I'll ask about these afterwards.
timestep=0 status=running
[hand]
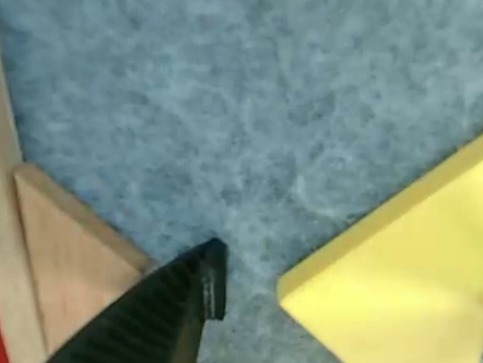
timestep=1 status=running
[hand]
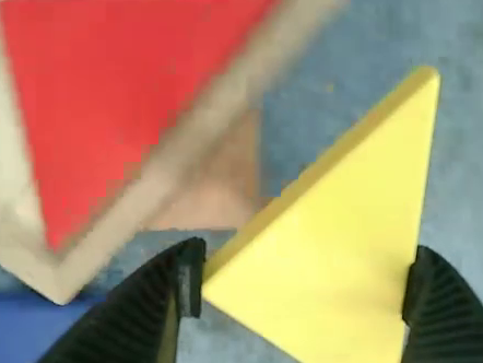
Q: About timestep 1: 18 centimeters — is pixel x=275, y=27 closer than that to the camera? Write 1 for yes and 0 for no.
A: 1
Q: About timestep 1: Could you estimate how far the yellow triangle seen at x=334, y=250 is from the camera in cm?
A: 10.8
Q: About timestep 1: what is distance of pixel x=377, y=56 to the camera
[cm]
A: 13.1
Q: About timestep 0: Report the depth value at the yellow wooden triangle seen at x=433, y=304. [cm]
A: 11.1
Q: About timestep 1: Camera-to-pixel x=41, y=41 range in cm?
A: 12.3
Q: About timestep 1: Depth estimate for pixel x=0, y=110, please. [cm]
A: 13.6
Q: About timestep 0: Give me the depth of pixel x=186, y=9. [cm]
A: 9.1
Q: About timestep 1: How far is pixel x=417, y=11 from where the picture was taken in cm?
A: 12.6
